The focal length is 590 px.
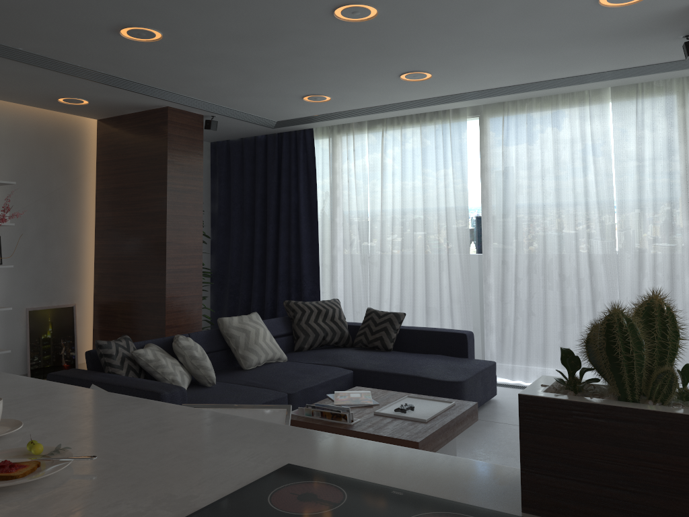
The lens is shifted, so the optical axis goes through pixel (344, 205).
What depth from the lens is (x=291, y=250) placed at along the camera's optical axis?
6685 mm

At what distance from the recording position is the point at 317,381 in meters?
4.15

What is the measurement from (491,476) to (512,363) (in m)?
4.40

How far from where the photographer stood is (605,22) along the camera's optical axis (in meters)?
3.55

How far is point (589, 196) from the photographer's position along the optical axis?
200 inches

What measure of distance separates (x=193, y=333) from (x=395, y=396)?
5.47 feet

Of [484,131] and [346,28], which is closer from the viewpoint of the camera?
[346,28]

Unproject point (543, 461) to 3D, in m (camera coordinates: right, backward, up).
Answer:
(0.34, -1.03, -0.44)

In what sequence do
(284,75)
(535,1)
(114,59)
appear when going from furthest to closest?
(284,75) → (114,59) → (535,1)

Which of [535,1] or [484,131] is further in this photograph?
[484,131]

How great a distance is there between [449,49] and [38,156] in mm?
4012

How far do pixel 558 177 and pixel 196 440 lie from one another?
4.44m

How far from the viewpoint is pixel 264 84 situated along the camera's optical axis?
4.82 meters

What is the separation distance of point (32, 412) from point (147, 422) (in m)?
0.39

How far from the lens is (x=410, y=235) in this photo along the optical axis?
6046 mm

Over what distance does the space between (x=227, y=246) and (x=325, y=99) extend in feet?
8.90

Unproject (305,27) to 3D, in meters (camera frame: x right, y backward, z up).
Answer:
(-0.23, -3.59, 1.07)

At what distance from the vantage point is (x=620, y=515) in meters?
0.96

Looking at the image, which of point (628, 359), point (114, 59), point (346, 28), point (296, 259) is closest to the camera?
point (628, 359)

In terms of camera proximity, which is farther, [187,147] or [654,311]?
[187,147]

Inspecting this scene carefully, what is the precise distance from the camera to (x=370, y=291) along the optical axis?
622cm

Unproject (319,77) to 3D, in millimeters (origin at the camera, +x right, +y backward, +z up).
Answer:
(-192, -4648, 998)

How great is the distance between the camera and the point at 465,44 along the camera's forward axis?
392 centimetres
